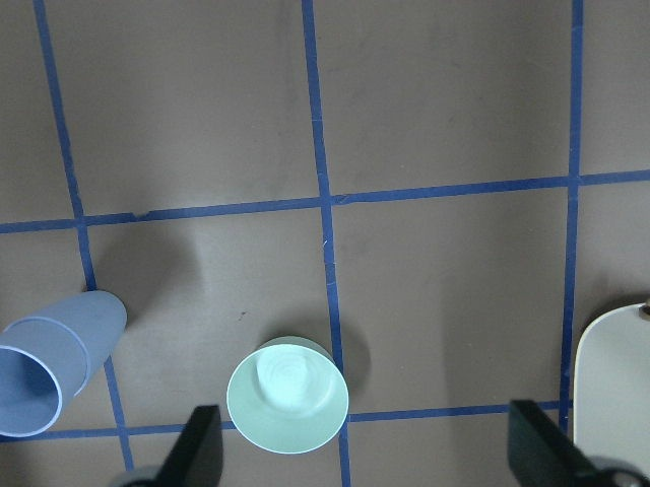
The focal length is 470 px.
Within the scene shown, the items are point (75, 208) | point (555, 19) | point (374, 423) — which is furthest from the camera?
point (374, 423)

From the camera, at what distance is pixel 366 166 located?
17.54 inches

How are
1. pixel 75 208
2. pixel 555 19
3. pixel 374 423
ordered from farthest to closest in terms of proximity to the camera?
pixel 374 423 → pixel 75 208 → pixel 555 19

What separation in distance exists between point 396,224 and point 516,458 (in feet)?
1.08

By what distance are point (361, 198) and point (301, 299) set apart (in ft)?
0.39

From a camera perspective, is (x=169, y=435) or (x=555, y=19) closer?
(x=555, y=19)

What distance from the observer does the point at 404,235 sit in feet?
1.51

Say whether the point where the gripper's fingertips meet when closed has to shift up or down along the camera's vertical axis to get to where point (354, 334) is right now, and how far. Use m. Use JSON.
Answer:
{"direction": "down", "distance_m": 0.036}

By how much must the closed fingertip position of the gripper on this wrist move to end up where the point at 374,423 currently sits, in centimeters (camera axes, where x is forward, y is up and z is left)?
(34.9, -13.7, -3.9)

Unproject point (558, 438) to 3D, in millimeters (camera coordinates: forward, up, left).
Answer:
(120, -50, -59)

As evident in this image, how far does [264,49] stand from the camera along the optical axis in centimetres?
42.3

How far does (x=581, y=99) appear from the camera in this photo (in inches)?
16.79

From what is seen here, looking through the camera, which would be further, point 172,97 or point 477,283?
point 477,283

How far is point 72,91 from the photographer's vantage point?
437mm

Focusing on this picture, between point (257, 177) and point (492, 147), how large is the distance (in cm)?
22.1

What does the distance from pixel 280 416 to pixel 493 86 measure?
38.9cm

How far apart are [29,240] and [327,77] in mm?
336

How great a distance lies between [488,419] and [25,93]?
56.3 cm

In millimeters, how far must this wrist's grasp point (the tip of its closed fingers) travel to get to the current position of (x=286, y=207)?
315

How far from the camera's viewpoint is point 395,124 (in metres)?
0.44

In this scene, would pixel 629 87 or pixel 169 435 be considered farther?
pixel 169 435

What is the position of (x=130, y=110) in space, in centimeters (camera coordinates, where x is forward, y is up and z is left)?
(43.9, 12.4, 18.3)

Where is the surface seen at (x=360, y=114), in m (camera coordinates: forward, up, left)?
(0.434, 0.119, -0.030)

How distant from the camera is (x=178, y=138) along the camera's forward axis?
0.44m

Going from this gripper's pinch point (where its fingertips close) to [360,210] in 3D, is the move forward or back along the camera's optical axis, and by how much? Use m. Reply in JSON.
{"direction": "forward", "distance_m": 0.295}

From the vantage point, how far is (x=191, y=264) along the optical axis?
0.47m

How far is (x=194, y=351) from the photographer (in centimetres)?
49.5
